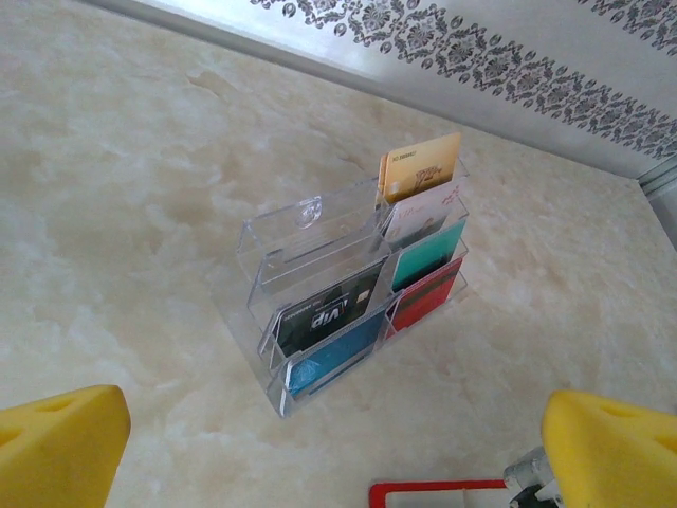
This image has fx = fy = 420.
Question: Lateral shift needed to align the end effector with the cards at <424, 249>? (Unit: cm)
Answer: Estimate: 6.8 centimeters to the right.

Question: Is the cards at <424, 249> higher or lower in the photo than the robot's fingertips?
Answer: The cards at <424, 249> is higher in the photo.

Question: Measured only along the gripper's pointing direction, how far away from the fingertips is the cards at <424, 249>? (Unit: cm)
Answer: Around 21.7 centimeters forward.

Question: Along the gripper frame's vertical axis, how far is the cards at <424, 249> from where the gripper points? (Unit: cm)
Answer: The gripper should go 6.1 centimeters down.

